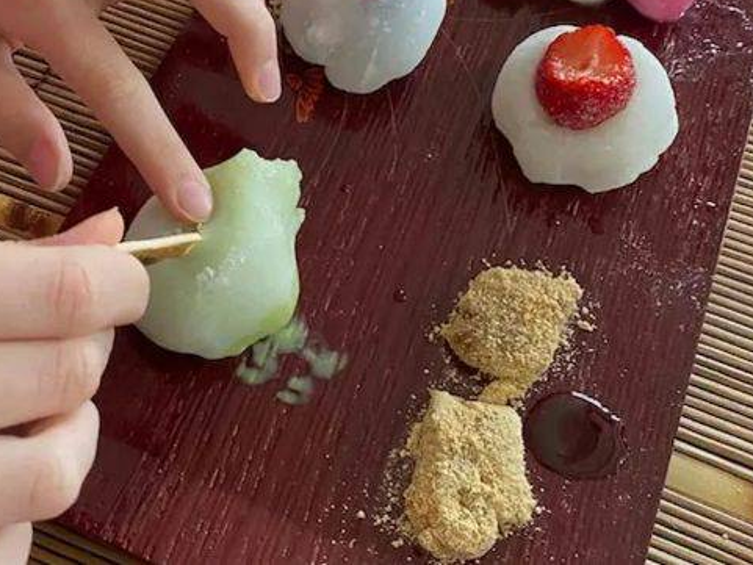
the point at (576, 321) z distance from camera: 21 in
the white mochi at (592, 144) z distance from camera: 21 in
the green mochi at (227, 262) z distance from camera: 20 in
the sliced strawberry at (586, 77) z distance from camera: 21 in
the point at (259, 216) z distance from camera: 20 in
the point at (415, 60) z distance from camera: 22 in
